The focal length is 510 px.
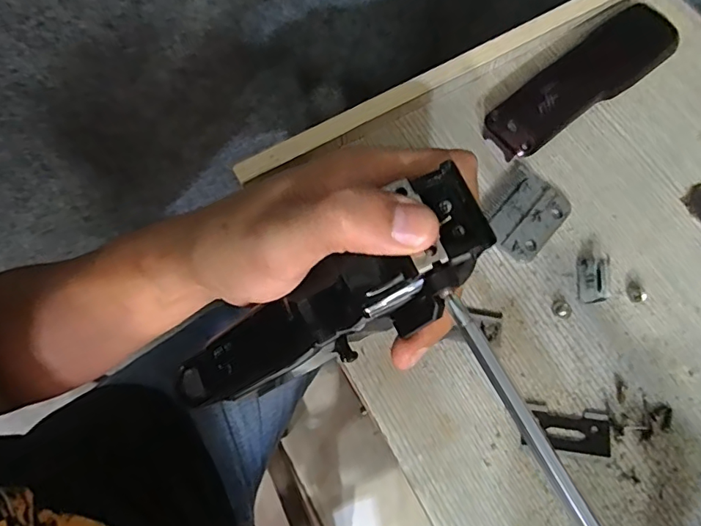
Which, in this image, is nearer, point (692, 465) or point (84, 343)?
point (692, 465)

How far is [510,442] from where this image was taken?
0.234 m

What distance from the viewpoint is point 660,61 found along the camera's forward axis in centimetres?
29.3

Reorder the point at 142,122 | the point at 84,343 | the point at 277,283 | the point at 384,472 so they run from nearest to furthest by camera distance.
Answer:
the point at 277,283 < the point at 84,343 < the point at 142,122 < the point at 384,472

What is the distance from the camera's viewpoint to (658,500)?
0.725 ft

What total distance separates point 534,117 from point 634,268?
0.319 ft

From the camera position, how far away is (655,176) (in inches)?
10.70

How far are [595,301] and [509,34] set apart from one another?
0.547 ft

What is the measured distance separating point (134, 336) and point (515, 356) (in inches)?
8.66

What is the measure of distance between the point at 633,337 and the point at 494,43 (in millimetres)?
185

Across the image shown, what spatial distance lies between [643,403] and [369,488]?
909mm

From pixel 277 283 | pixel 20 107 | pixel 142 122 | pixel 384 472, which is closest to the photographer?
pixel 277 283

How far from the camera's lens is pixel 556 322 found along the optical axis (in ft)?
0.823

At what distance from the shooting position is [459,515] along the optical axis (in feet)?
0.744

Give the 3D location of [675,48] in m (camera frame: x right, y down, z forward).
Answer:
(0.200, -0.132, 0.296)

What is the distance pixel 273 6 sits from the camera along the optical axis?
1.581ft

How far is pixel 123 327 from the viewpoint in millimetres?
303

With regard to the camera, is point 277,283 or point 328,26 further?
point 328,26

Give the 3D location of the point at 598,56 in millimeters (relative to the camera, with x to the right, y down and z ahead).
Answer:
(147, -122, 287)

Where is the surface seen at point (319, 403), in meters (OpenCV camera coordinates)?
(-0.065, 0.298, 1.096)

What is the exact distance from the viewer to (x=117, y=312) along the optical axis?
291 mm

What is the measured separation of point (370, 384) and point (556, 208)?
13.6 centimetres
